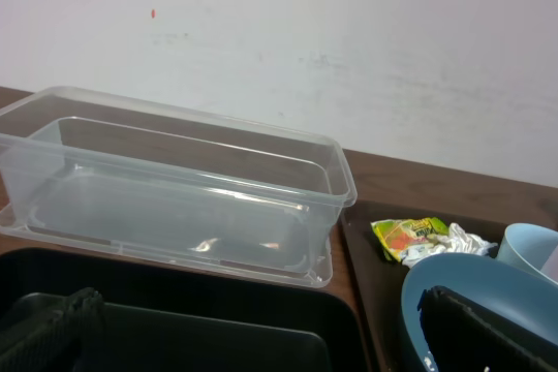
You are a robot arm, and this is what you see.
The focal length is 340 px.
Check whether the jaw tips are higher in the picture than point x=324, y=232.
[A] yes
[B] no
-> B
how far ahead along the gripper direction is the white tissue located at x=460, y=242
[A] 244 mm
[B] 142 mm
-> A
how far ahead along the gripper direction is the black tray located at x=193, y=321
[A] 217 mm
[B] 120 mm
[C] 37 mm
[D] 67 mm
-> B
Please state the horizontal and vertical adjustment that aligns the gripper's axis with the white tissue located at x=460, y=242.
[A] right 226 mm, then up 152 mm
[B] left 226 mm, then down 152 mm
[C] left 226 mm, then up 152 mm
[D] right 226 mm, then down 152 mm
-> D
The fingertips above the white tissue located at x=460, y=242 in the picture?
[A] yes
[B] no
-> B
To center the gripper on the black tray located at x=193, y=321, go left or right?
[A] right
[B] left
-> B
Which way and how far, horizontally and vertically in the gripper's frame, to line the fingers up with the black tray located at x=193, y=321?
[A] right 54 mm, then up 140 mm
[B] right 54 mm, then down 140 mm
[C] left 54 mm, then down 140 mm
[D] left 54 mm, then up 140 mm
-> C
